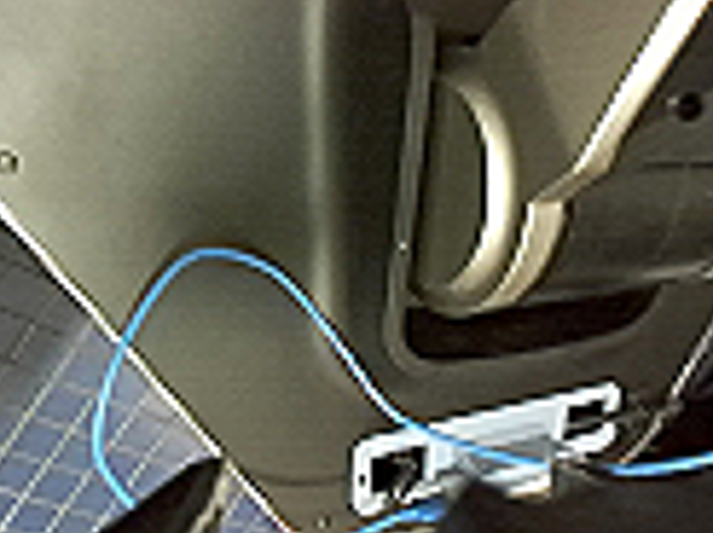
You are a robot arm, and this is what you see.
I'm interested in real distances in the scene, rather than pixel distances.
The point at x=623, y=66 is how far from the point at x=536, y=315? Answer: Roughly 21.9 cm in a straight line.
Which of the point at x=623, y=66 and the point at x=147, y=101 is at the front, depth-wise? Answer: The point at x=623, y=66 sits closer.
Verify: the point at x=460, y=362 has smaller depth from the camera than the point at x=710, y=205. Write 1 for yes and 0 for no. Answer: 0
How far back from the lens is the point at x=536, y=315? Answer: Depth: 36.4 cm.
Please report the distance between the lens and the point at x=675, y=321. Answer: Its depth is about 41.7 cm.
